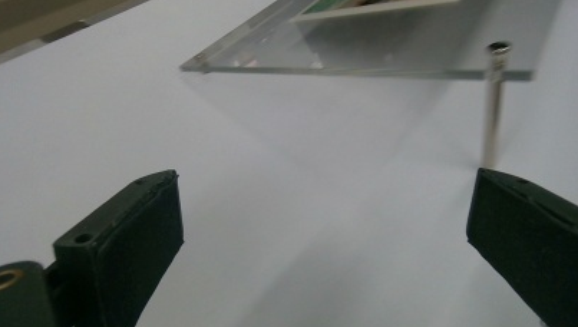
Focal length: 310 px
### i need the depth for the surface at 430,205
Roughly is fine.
about 16 cm

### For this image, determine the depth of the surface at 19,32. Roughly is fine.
about 107 cm

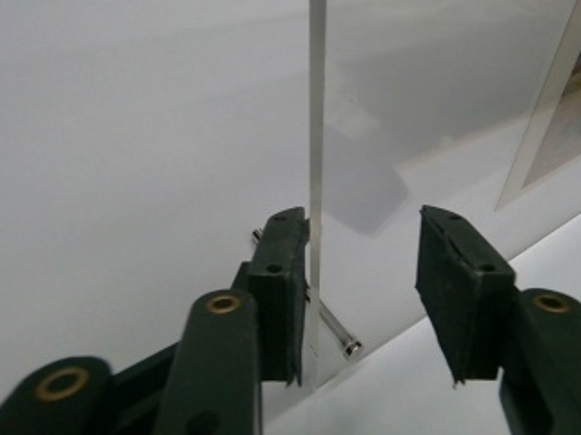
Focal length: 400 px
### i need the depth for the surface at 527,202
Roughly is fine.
about 15 cm

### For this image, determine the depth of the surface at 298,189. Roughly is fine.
about 20 cm

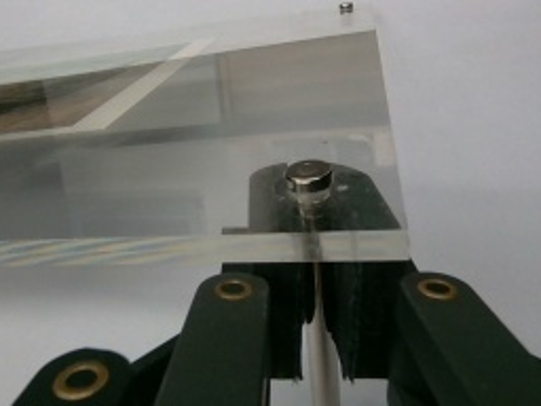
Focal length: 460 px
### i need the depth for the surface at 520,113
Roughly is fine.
about 20 cm

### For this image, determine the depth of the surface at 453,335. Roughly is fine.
about 6 cm

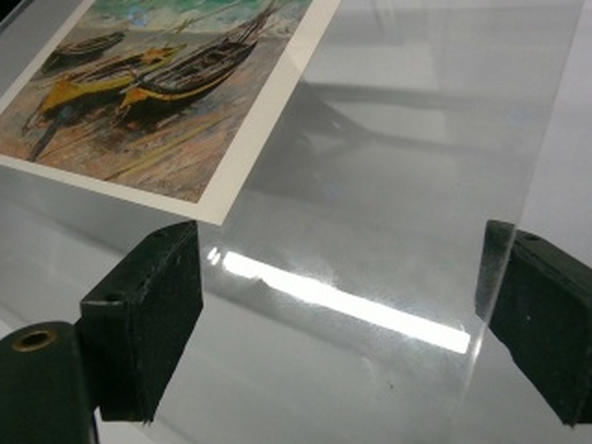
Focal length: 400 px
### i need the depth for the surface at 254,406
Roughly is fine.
about 15 cm

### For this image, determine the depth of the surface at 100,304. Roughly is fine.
about 7 cm

